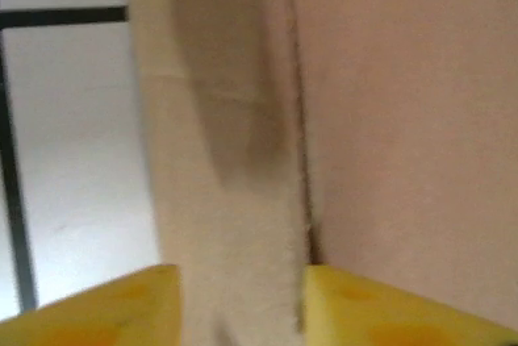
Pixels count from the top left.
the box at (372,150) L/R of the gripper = right
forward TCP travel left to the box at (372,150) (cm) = 2.4
